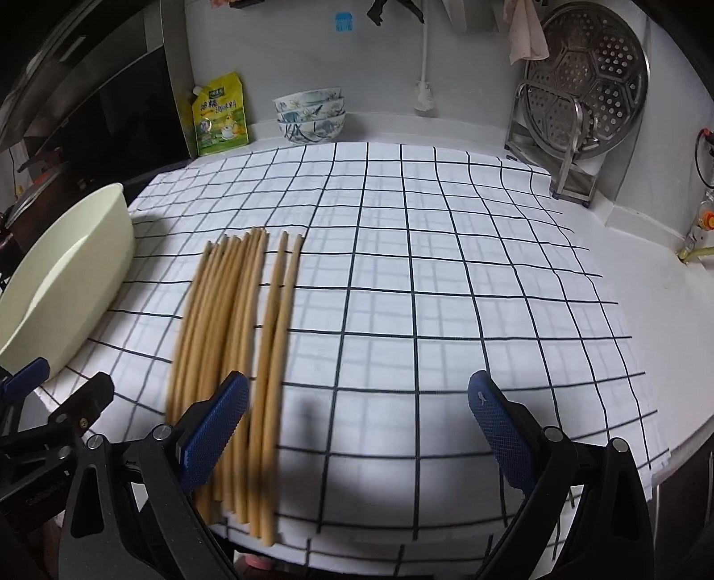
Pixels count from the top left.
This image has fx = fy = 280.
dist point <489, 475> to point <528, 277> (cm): 16.7
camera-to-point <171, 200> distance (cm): 32.9
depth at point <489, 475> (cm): 11.6
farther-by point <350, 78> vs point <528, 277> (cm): 18.3
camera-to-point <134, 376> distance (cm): 15.3
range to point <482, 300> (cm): 19.4
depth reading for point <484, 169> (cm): 31.8
